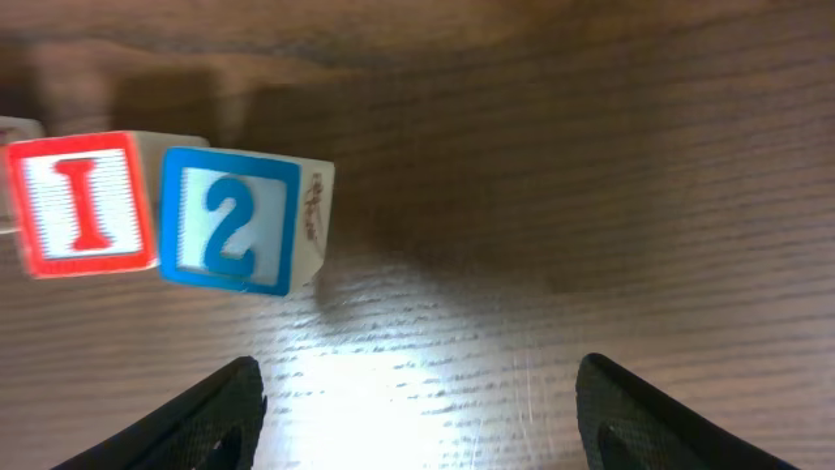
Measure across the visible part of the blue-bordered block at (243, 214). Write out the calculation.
True span ≈ 2.9 cm
Edge pixels: (235, 290), (250, 153)
Span in pixels = √((250 − 235)² + (290 − 153)²) = 138 px
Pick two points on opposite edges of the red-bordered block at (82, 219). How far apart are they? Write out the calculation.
True span ≈ 2.9 cm
Edge pixels: (69, 136), (91, 273)
Span in pixels = √((91 − 69)² + (273 − 136)²) = 139 px
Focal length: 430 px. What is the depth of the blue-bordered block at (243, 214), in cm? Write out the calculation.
Distance = focal length × true span ÷ span in pixels = 430 × 2.9 ÷ 138 = 9.0 cm
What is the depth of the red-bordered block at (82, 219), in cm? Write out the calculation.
Distance = focal length × true span ÷ span in pixels = 430 × 2.9 ÷ 139 = 9.0 cm
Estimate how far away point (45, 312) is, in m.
0.13
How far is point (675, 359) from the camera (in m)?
0.12
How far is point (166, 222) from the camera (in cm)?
8.9
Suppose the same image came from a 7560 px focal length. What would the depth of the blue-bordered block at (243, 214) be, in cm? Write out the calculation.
Distance = focal length × true span ÷ span in pixels = 7560 × 2.9 ÷ 138 = 158.9 cm
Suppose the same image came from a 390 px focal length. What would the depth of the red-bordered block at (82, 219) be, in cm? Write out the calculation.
Distance = focal length × true span ÷ span in pixels = 390 × 2.9 ÷ 139 = 8.1 cm
